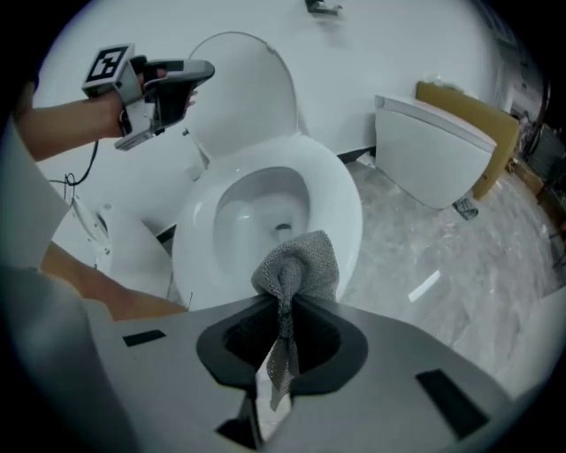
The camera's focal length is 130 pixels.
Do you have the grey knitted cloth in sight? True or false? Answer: True
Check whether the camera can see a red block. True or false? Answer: False
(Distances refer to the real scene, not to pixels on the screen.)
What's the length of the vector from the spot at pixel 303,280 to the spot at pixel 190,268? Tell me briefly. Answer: ~195 mm
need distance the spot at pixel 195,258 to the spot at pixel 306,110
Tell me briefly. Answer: Somewhere around 898 mm.
